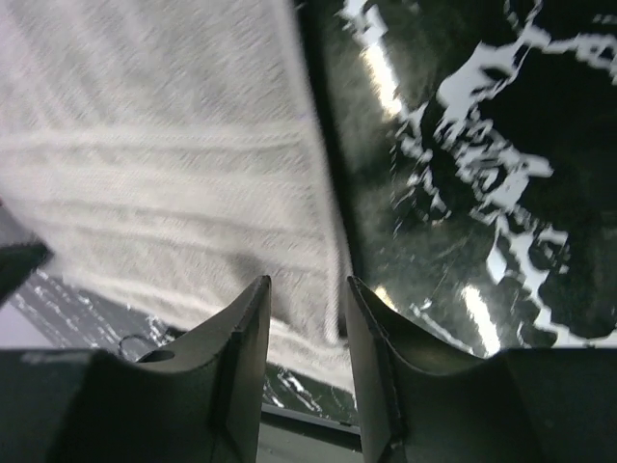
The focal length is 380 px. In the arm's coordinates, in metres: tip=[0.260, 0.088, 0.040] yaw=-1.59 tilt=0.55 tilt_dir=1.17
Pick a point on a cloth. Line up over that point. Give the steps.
Cloth: pixel (161, 147)
Spot straight below the gripper: (339, 244)
Offset right in the picture ~ -0.099 m
Offset up in the picture ~ 0.026 m
Picture right, in the arm's axes = (cos(yaw), sin(yaw)) = (cos(-1.59), sin(-1.59)) = (-0.019, -1.000)
Picture up, in the arm's axes = (-sin(yaw), cos(yaw)) = (1.000, -0.019)
Move = offset right * picture right + offset up * picture up = -0.099 * (-0.019, -1.000) + 0.026 * (1.000, -0.019) = (0.028, 0.099) m
Goal = tip + move = (0.260, 0.088) + (0.028, 0.099) = (0.288, 0.187) m
Distance to move = sqrt(0.028**2 + 0.099**2) = 0.103 m
Lined up already (within 0.02 m)? 0.103 >= 0.02, so no
